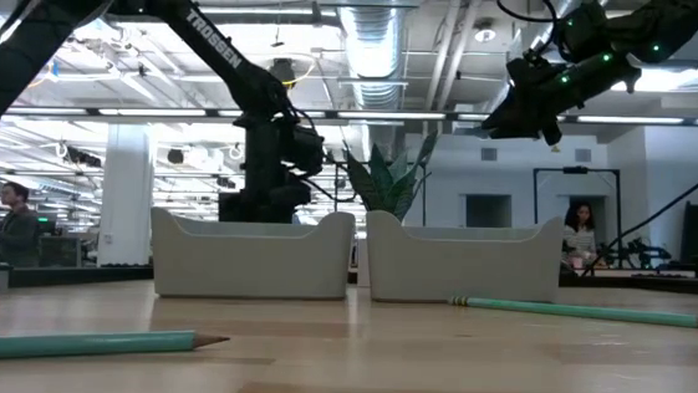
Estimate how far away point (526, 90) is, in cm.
55.2
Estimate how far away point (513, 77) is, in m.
0.567
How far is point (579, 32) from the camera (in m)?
0.596
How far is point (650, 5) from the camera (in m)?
0.520
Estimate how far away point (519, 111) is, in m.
0.593
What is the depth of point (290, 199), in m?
0.583
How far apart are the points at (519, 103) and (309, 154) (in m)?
0.349
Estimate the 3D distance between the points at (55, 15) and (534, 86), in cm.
58.2
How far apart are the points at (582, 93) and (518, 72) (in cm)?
10.7
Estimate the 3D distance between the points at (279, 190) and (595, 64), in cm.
48.1
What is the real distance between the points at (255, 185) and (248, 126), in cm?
10.1
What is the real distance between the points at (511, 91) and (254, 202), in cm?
43.8
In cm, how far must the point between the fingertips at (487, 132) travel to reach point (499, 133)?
2.5
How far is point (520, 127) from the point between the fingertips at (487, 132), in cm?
5.5
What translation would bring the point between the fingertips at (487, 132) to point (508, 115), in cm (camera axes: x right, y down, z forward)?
1.8, -1.4, -5.6
